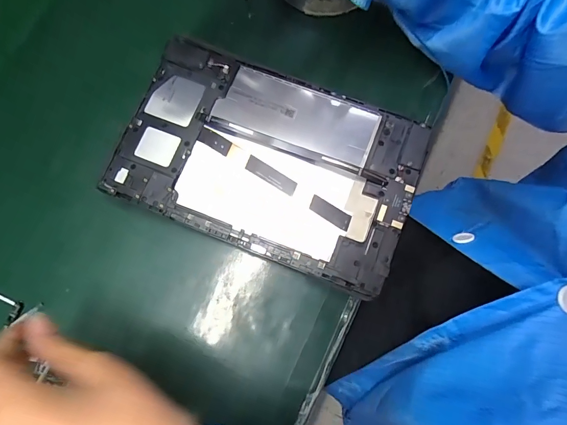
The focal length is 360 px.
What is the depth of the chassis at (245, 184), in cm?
29.9
